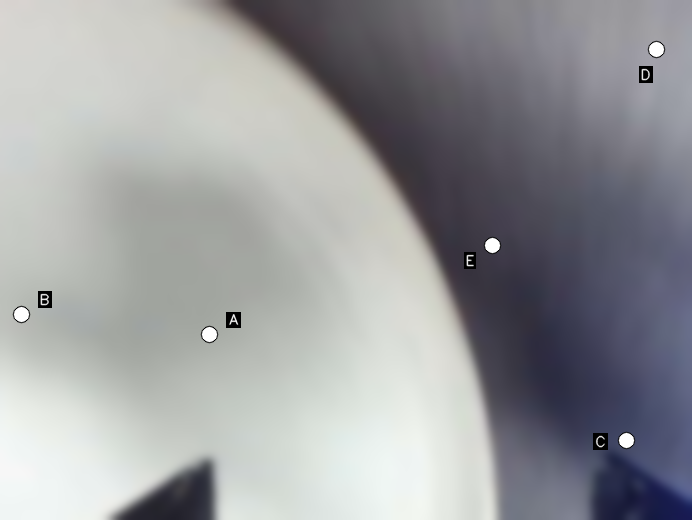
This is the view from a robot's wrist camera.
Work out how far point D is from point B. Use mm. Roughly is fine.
about 122 millimetres
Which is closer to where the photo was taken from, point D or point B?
point D
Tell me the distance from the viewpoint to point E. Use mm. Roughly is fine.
about 153 millimetres
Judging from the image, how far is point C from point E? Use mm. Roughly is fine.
about 40 millimetres
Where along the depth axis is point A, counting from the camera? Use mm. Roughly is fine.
about 165 millimetres
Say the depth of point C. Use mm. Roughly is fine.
about 150 millimetres
